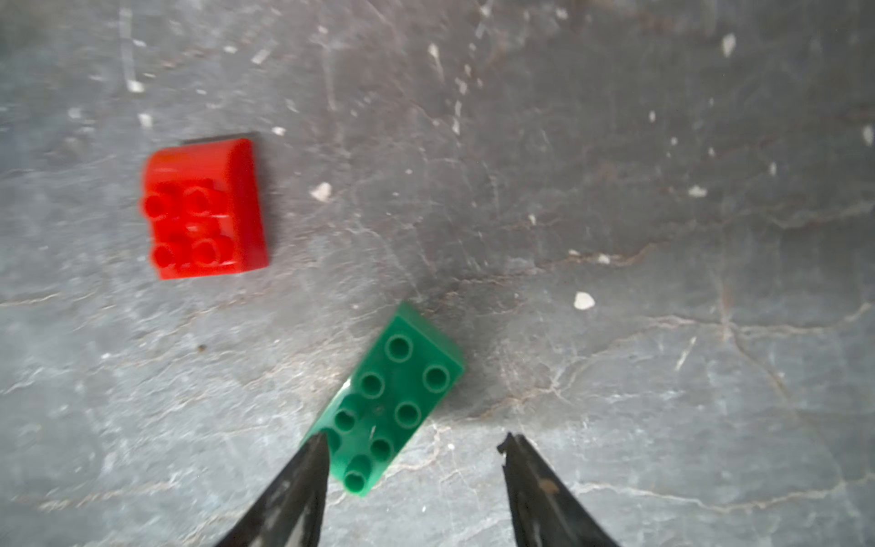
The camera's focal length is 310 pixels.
### whats the distance to the loose red curved four-stud brick @ (203, 208) from the gripper fingers
In inches, please. Roughly is fine.
4

### Is the flat green eight-stud brick @ (388, 402) on the gripper's right or left side?
left

